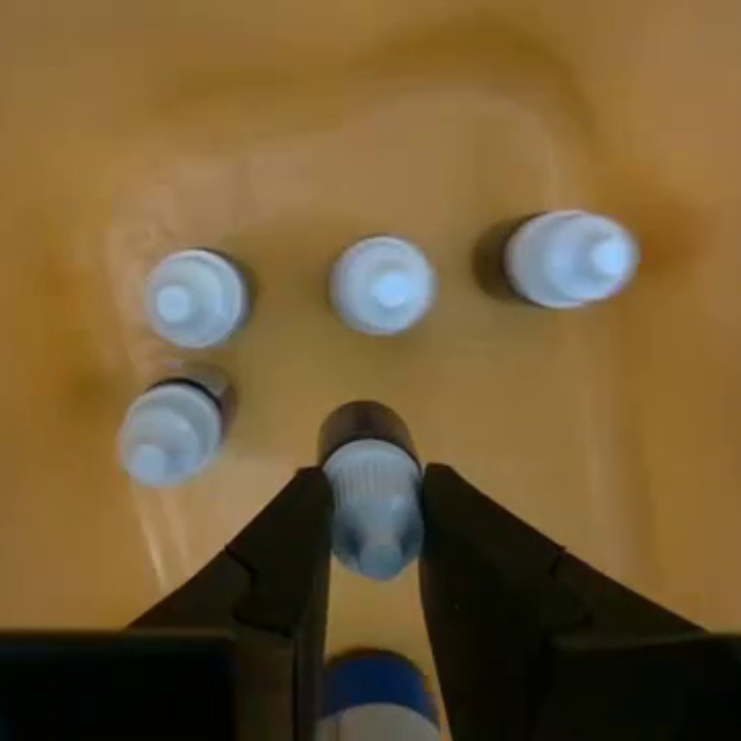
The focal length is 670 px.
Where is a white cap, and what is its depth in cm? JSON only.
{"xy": [383, 280], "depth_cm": 11.5}
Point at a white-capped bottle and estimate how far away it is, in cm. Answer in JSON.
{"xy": [571, 250], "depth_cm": 11.7}
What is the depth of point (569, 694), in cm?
5.3
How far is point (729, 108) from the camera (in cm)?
11.6
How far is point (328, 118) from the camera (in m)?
0.145
